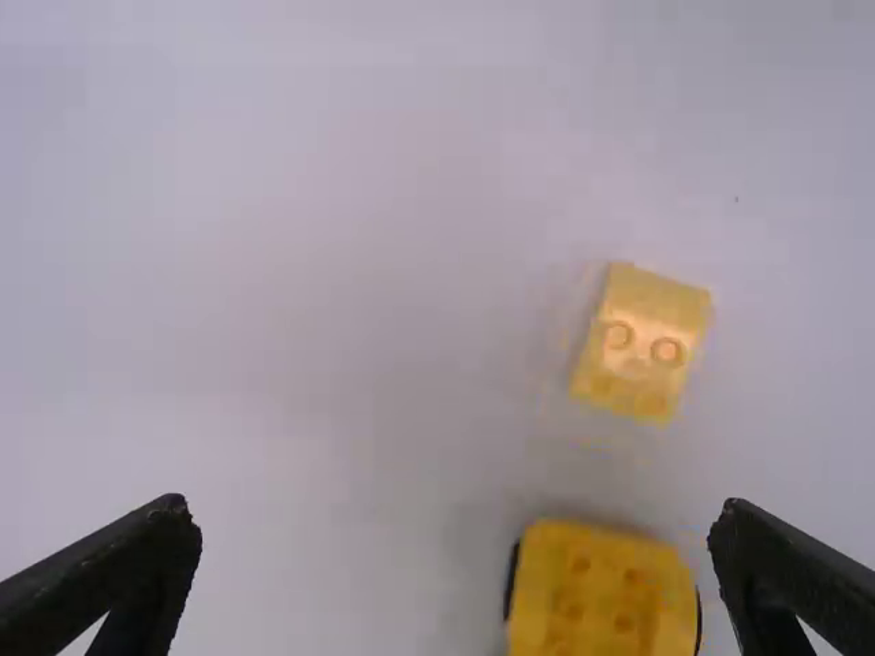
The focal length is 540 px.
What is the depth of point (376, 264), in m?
0.186
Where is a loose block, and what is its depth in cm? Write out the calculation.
Position in the image: (643, 343)
Edges: (615, 413), (665, 277)
Apparent size = sqrt((665 - 615)^2 + (413 - 277)^2) = 145 px
Actual size: about 4.3 cm
Distance from the camera = focal length * actual size / apparent size = 540 * 4.3 / 145 = 16.0 cm
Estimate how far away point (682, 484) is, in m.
0.173
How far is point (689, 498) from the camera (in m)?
0.173
